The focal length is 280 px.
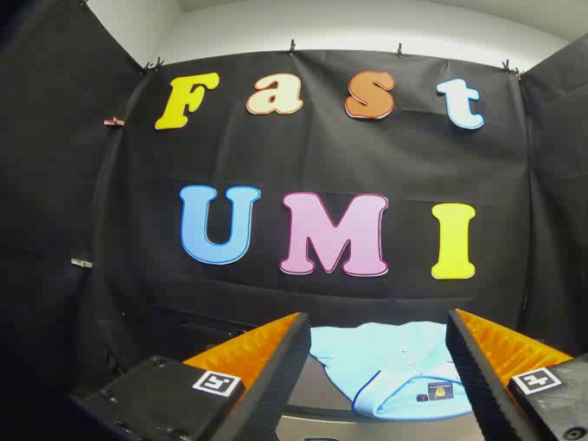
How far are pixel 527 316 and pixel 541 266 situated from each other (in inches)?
8.89

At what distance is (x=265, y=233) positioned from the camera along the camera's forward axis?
95.6 centimetres

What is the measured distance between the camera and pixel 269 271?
930 millimetres

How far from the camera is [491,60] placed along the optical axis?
0.944 m

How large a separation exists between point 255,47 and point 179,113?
1.715ft

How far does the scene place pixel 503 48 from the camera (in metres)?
1.211

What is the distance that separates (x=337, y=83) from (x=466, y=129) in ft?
1.860

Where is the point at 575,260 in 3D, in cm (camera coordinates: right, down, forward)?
(83.5, 17.8, 54.2)

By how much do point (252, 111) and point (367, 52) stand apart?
1.962 ft

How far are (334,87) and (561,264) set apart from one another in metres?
1.147

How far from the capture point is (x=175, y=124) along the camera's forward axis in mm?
1124

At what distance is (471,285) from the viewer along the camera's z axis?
793 mm

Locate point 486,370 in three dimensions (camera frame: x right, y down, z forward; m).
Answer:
(0.064, 0.068, 0.074)

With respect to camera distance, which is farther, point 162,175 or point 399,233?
point 162,175

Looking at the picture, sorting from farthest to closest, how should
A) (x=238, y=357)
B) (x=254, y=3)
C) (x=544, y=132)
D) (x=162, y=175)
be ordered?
1. (x=254, y=3)
2. (x=162, y=175)
3. (x=544, y=132)
4. (x=238, y=357)

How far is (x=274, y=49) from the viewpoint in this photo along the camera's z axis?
1.142 meters

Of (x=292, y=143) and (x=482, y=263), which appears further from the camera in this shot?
(x=292, y=143)

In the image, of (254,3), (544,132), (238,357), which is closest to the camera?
(238,357)

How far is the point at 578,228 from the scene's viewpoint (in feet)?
1.791

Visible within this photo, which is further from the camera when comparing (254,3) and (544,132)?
(254,3)

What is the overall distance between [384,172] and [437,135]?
0.900ft

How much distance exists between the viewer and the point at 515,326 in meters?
0.729

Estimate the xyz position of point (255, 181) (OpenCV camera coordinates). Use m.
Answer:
(-0.141, -0.155, 0.999)
